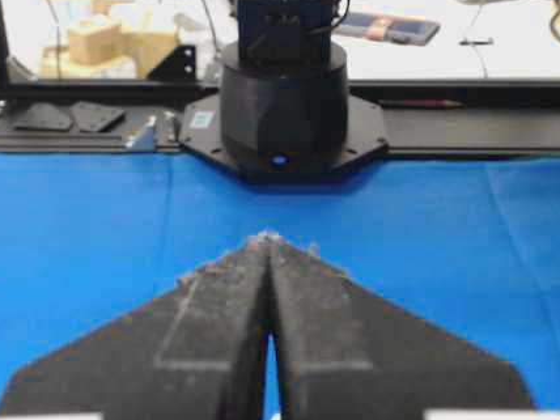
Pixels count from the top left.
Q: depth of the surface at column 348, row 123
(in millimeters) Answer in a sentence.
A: The z-distance from the camera to the surface at column 348, row 123 is 828 millimeters.
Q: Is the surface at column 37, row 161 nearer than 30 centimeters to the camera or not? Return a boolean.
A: false
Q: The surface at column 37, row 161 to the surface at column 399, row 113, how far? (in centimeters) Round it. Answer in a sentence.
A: The straight-line distance between the surface at column 37, row 161 and the surface at column 399, row 113 is 37 centimeters.
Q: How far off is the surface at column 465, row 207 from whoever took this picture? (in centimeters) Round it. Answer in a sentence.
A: In camera coordinates, the surface at column 465, row 207 has a depth of 72 centimeters.
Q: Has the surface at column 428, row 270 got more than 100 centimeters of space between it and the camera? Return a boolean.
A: false
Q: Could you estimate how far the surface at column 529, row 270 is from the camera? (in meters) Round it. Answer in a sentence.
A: Measured from the camera, the surface at column 529, row 270 is 0.65 meters away.
